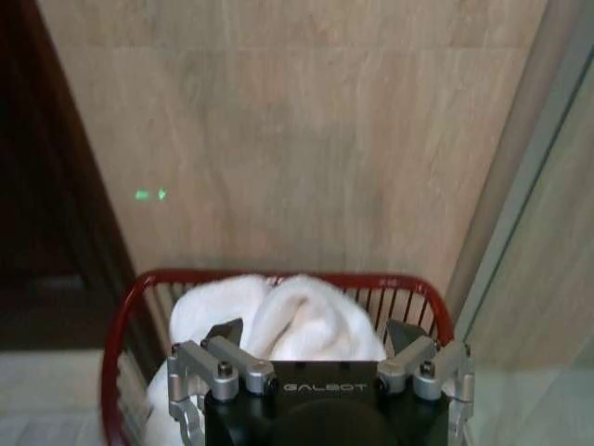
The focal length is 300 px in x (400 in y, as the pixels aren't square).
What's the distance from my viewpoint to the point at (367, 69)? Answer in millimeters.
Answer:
approx. 311 millimeters
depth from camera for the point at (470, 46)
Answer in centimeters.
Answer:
approx. 29.9 centimeters
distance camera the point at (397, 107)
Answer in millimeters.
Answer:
approx. 330 millimeters
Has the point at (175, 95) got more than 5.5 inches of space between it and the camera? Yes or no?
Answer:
yes
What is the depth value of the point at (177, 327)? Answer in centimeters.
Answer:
approx. 37.5 centimeters
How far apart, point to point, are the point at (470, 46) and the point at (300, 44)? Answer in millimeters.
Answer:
approx. 168 millimeters
